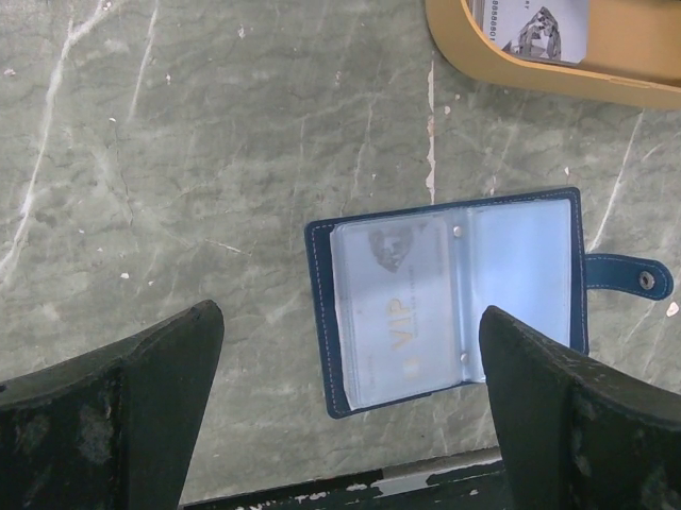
The camera's distance to the silver VIP card at pixel column 397, row 299 comes out to 231 millimetres.
Going straight from the card holder at pixel column 451, row 308 to the point at column 389, row 468 covers 98 millimetres.
As far as I can tell, the point at column 351, row 222 is 221 millimetres from the camera.
The distance from the camera to the card holder at pixel column 451, row 308 is 239 millimetres.
